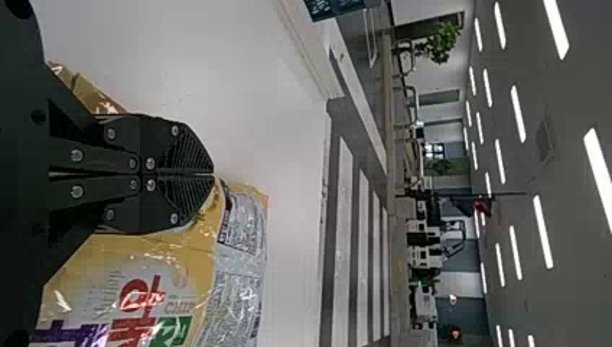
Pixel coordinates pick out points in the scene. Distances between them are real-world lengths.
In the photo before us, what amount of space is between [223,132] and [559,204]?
19.113 feet

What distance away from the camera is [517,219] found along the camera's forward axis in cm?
706.5

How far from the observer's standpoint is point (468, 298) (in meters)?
12.205

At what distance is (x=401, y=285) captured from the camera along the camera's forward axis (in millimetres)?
6819

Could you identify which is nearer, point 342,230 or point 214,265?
point 214,265

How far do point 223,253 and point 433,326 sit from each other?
11.140 metres

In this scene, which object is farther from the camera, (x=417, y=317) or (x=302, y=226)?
(x=417, y=317)

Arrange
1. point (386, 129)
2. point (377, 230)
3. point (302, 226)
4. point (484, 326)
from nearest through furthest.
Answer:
1. point (302, 226)
2. point (377, 230)
3. point (386, 129)
4. point (484, 326)

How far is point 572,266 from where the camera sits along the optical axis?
4401 millimetres

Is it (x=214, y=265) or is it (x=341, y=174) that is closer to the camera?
(x=214, y=265)

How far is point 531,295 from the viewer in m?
6.372

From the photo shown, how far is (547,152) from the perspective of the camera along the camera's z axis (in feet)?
16.143

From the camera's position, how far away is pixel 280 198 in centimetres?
46.5

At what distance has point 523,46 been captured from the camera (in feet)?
18.765

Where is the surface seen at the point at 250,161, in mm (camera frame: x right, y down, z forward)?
(-77, -14, 400)

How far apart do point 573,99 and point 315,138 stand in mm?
4845

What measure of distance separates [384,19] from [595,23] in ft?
18.257

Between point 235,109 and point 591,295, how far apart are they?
5.352 m

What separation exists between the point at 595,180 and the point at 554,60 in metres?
1.937

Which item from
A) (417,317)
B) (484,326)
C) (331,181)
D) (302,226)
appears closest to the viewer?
(302,226)

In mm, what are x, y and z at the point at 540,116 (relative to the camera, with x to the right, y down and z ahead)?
(3816, -926, 5164)

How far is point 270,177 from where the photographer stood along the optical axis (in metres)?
0.444

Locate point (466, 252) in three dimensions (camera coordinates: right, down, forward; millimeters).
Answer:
(6436, 3307, 12870)
